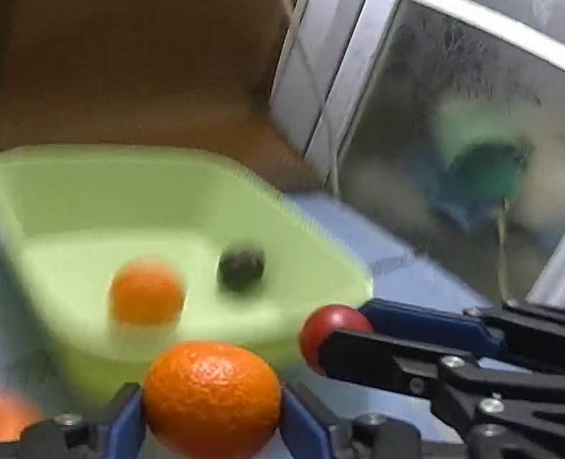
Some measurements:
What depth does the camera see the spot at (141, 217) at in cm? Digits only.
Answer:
34.5
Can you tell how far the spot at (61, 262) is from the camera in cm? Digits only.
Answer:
28.9
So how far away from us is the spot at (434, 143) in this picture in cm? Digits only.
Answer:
61.6
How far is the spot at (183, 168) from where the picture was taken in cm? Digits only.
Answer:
35.4
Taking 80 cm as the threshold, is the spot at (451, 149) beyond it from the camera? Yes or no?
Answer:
no
